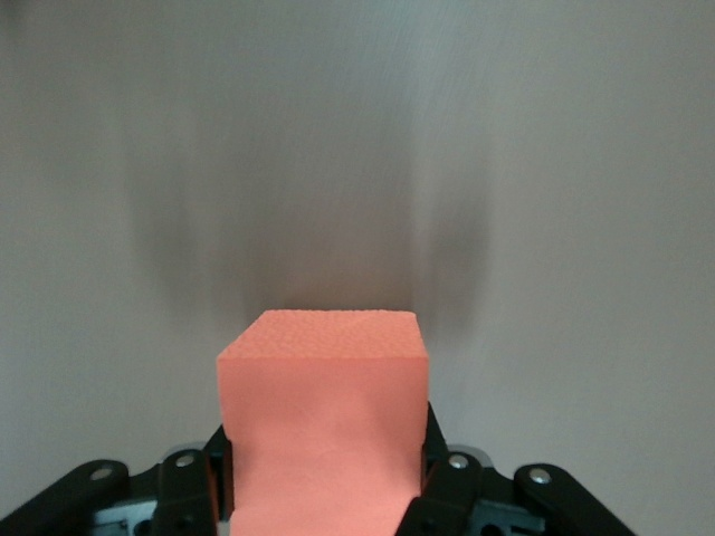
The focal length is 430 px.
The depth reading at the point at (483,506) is 10.3 cm.
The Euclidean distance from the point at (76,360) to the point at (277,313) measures 9.8 cm.
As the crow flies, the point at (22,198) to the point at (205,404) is 11.5 cm.
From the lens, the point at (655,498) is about 18.9 cm away.
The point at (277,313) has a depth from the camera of 16.7 cm.
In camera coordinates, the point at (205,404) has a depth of 19.0 cm.
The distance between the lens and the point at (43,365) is 19.0 cm.
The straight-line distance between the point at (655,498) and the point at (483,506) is 13.9 cm.
